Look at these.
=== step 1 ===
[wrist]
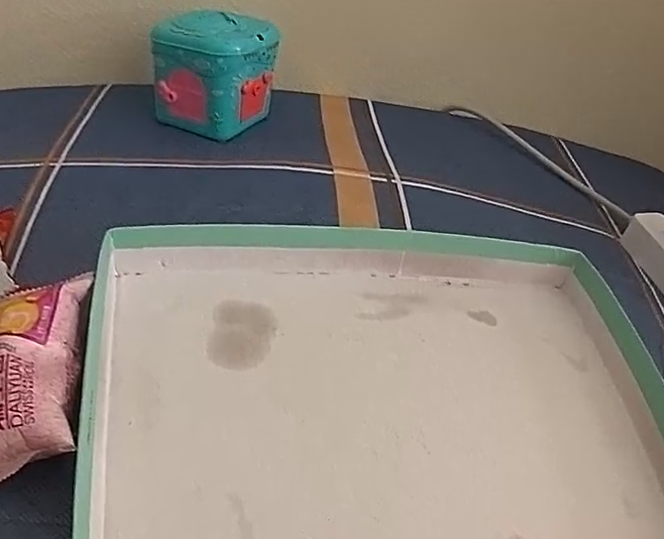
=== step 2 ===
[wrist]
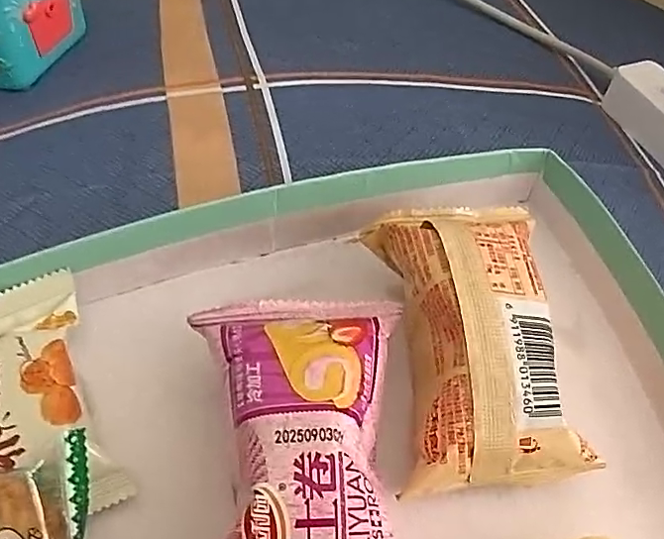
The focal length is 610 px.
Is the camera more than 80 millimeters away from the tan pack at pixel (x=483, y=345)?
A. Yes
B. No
A. Yes
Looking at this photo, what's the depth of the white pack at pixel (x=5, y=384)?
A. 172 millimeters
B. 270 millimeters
A. 172 millimeters
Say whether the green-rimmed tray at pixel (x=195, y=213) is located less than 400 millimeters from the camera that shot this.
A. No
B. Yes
B. Yes
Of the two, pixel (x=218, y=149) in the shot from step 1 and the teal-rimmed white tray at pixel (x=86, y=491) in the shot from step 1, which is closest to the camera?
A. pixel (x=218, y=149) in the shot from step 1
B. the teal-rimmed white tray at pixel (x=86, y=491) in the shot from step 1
B. the teal-rimmed white tray at pixel (x=86, y=491) in the shot from step 1
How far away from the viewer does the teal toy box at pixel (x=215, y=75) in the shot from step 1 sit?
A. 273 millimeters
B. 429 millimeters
B. 429 millimeters
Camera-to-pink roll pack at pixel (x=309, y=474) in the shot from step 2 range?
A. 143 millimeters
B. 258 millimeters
A. 143 millimeters
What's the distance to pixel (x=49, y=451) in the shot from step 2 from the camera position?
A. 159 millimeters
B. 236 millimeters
A. 159 millimeters
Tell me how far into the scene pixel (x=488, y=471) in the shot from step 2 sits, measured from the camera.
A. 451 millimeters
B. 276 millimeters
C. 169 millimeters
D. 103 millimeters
C. 169 millimeters
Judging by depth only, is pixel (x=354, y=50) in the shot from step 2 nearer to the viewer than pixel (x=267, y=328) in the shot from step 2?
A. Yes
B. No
B. No
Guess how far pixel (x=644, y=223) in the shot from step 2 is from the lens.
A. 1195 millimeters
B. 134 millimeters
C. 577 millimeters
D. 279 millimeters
D. 279 millimeters
